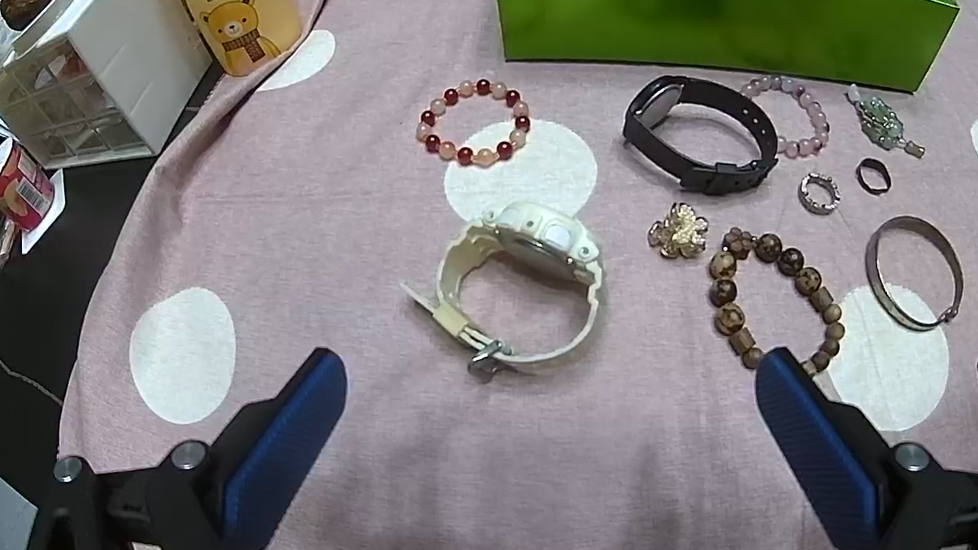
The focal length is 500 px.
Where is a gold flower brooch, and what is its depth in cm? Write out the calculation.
Pixel: (677, 229)
Edges: (661, 256), (700, 216)
Size in the image = sqrt((700 - 661)^2 + (256 - 216)^2) = 56 px
True size ≈ 2.4 cm
Depth = focal length * true size / size in the image = 500 * 2.4 / 56 = 21.4 cm
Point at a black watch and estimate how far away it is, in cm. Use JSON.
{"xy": [700, 132], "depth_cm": 24.8}
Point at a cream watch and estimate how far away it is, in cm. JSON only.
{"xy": [521, 286], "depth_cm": 20.3}
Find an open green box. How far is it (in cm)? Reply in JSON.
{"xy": [720, 14], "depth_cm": 24.1}
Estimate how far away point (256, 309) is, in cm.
19.9
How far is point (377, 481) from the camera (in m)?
0.16
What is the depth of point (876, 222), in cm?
21.3
